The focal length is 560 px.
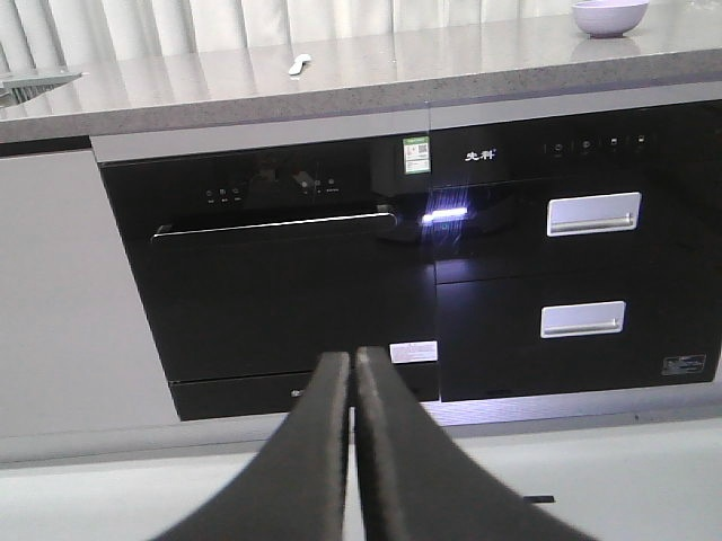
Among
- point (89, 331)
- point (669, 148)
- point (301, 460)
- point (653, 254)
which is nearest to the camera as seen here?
point (301, 460)

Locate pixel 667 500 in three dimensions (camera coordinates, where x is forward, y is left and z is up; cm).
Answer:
(108.6, -61.8, -49.1)

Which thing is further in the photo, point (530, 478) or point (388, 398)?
point (530, 478)

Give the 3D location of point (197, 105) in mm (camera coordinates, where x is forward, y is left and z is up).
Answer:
(934, 246, 235)

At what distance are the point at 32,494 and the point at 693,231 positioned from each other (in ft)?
4.839

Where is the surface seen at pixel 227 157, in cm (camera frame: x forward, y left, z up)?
(98.0, 20.8, 15.6)

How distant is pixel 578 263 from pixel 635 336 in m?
0.229

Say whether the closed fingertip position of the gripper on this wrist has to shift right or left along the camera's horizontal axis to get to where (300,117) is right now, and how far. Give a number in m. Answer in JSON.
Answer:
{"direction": "left", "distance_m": 0.078}

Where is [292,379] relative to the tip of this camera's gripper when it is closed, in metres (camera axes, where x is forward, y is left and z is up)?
(1.088, 0.116, -0.256)

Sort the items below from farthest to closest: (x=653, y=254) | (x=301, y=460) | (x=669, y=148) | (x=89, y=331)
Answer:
(x=89, y=331) → (x=653, y=254) → (x=669, y=148) → (x=301, y=460)

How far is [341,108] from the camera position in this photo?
93.2 cm

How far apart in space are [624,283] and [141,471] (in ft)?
3.663

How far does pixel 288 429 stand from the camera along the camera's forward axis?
0.086 metres

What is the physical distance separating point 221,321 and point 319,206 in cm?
32.1

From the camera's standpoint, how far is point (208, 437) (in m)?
1.298

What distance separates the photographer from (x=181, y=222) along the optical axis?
3.394ft

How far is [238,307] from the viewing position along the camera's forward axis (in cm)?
111.7

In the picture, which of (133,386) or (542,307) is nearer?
(542,307)

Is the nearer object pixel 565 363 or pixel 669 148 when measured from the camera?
pixel 669 148

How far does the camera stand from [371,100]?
0.925m

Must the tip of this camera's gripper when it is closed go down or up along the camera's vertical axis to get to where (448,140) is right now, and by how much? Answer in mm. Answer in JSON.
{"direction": "up", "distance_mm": 214}

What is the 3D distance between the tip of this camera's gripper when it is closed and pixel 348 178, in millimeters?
893

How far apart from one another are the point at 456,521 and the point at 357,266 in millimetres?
1018

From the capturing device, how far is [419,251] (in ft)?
3.504

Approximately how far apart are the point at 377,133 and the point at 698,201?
596mm

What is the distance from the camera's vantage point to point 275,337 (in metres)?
1.155

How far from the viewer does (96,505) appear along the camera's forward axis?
3.981ft
